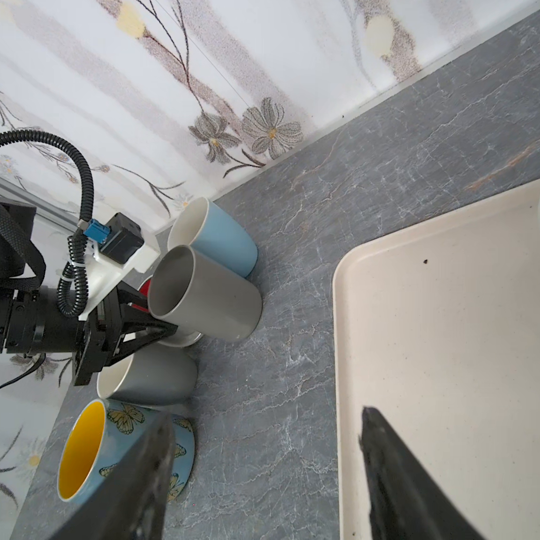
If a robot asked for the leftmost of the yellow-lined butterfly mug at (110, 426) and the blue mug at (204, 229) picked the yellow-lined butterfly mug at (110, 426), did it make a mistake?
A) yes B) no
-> B) no
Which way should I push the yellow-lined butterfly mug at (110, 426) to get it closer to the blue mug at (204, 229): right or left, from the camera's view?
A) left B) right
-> B) right
